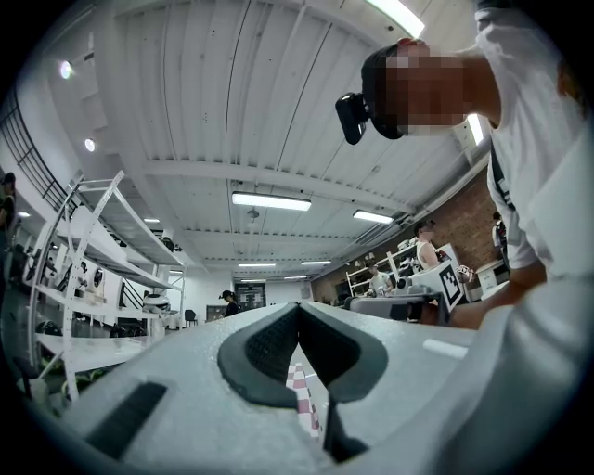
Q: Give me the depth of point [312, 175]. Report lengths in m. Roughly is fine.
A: It's roughly 2.11 metres from the lens.
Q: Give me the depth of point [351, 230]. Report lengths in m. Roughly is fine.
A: It's roughly 4.08 metres from the lens.
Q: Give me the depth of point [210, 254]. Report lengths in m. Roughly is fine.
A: It's roughly 4.25 metres from the lens.
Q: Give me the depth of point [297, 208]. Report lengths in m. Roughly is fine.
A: It's roughly 2.17 metres from the lens.
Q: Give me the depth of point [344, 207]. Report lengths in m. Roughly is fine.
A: It's roughly 2.97 metres from the lens.
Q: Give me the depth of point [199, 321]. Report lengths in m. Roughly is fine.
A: It's roughly 4.31 metres from the lens.
